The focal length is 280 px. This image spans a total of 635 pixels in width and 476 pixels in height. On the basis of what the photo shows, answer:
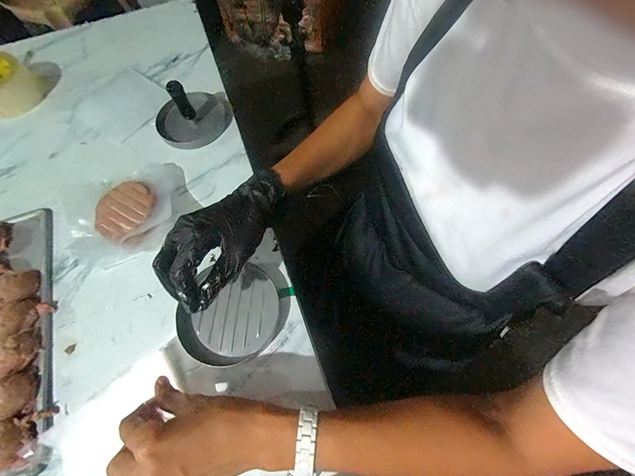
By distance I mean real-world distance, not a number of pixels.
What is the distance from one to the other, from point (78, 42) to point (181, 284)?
663 mm

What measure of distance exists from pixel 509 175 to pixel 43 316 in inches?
19.59

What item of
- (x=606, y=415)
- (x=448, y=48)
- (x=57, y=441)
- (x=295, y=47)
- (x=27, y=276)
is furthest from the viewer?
(x=295, y=47)

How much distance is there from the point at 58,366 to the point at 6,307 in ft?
0.310

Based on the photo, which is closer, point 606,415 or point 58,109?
point 606,415

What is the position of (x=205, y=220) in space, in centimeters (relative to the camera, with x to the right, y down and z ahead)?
(-10.5, -1.6, 26.4)

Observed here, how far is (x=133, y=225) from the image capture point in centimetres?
35.4

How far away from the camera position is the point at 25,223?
1.286ft

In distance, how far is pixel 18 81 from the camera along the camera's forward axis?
495 mm

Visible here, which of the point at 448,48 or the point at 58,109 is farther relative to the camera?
the point at 58,109

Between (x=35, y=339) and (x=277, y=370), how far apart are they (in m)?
0.280

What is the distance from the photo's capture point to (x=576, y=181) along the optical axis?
15.3 centimetres

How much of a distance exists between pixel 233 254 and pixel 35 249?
31.1 cm

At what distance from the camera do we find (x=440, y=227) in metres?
0.246

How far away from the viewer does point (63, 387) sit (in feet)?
1.015

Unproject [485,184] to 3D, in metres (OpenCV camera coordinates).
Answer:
(0.121, -0.038, 0.207)

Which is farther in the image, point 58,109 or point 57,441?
point 58,109

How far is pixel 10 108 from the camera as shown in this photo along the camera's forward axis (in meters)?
0.514

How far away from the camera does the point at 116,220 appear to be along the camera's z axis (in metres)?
0.357

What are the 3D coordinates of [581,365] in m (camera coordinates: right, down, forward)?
(0.159, 0.077, 0.176)

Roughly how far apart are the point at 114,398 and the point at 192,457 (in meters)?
0.134

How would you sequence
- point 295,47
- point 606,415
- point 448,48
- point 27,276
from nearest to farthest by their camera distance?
1. point 606,415
2. point 448,48
3. point 27,276
4. point 295,47

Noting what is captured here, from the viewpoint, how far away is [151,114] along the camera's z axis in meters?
0.474
